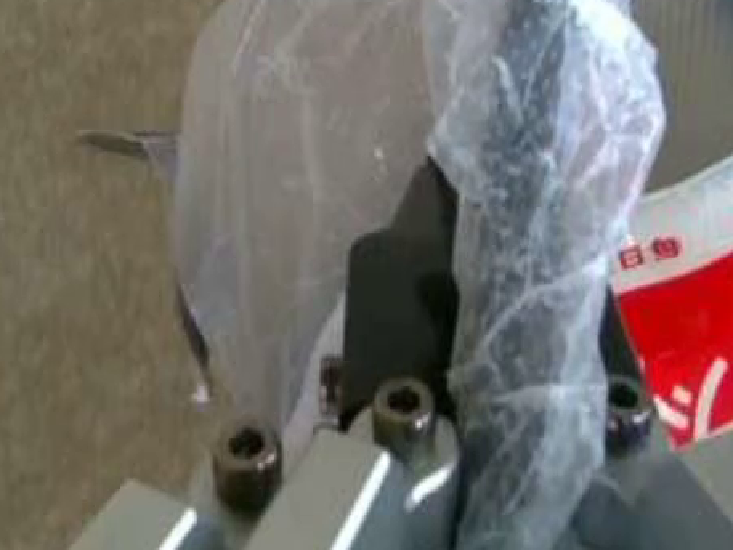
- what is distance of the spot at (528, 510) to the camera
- Roughly 9.5 centimetres from the viewpoint.
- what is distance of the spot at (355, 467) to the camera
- Roughly 8.6 centimetres from the viewpoint.
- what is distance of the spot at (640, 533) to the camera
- Roughly 9.4 centimetres from the viewpoint.
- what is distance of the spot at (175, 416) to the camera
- Roughly 40.5 centimetres from the viewpoint.
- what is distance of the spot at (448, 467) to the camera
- Roughly 9.5 centimetres from the viewpoint.
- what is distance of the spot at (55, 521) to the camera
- Roughly 38.1 centimetres from the viewpoint.
